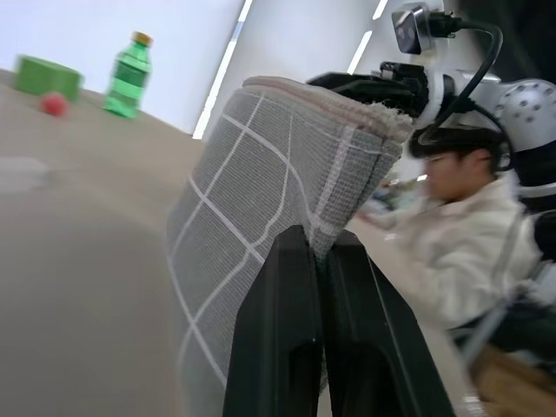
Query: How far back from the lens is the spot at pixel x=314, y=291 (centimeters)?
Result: 7 centimeters.
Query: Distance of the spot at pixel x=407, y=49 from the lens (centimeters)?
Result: 33 centimeters.
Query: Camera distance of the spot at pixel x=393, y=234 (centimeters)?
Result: 93 centimeters.
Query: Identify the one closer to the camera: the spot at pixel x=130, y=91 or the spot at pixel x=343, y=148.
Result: The spot at pixel x=343, y=148.
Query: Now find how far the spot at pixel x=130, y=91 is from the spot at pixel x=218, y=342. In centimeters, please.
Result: 67 centimeters.
